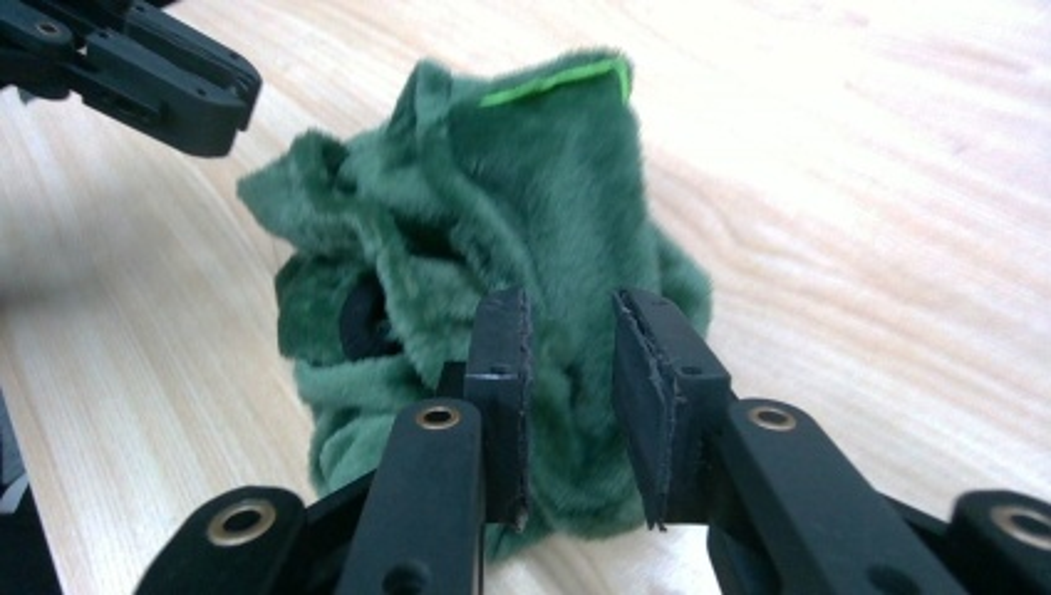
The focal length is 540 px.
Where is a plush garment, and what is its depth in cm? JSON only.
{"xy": [477, 199], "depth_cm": 14.9}
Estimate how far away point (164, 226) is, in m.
0.27
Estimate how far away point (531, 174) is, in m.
0.15
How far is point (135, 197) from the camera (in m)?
0.28
